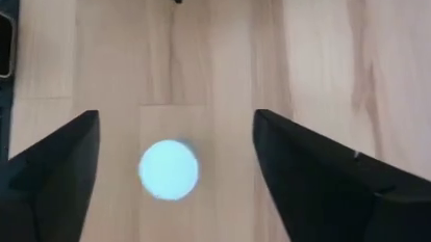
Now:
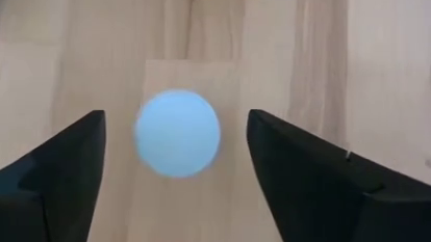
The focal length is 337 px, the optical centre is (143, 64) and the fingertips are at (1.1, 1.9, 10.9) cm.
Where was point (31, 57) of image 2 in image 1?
[50, 110]
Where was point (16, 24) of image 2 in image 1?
[34, 84]
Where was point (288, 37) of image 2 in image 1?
[247, 82]
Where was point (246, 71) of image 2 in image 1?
[217, 109]
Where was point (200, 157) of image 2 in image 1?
[186, 185]
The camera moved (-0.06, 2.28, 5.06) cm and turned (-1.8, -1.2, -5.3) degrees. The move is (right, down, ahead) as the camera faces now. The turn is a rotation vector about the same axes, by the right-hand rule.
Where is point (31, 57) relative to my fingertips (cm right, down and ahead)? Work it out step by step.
Same point in image 1: (50, 110)
Lens distortion: small
Without the rotation = (50, 110) rotated by (1.8, 1.2, 5.3) degrees = (55, 91)
Shift in y = 91 − 57 = 34 px
Pixels from centre = 91 − 64 = 27 px
Depth = (focal length × move down − pixels from centre × move ahead) ÷ shift = (337 × 2.28 − 27 × 5.06) ÷ 34 = (768.36 − 136.62) ÷ 34 = 631.74 ÷ 34 = 18.6 cm
Right of the camera = (x − centre x) × depth ÷ focal length = (31 − 143) × 18.6 ÷ 337 = -6.2 cm
Down from the camera = (y − centre y) × depth ÷ focal length = (57 − 64) × 18.6 ÷ 337 = -0.4 cm
Offset = (right, down, depth) − fingertips = (-6.2, -0.4, 18.6) − (1.1, 1.9, 10.9) = (-7.3, -2.3, 7.7) cm
Would the fingertips close on that exact spot? no
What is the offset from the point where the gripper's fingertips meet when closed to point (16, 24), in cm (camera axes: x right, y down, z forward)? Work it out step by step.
Same point in image 1: (34, 84)
Lens distortion: small
Without the rotation = (34, 84) rotated by (1.8, 1.2, 5.3) degrees = (41, 64)
Shift in y = 64 − 24 = 40 px
Pixels from centre = 64 − 64 = 0 px
Depth = (focal length × move down − pixels from centre × move ahead) ÷ shift = (337 × 2.28 − 0 × 5.06) ÷ 40 = (768.36 − 0) ÷ 40 = 768.36 ÷ 40 = 19.2 cm
Right of the camera = (x − centre x) × depth ÷ focal length = (16 − 143) × 19.2 ÷ 337 = -7.2 cm
Down from the camera = (y − centre y) × depth ÷ focal length = (24 − 64) × 19.2 ÷ 337 = -2.3 cm
Offset = (right, down, depth) − fingertips = (-7.2, -2.3, 19.2) − (1.1, 1.9, 10.9) = (-8.3, -4.2, 8.3) cm
Would the fingertips close on that exact spot? no
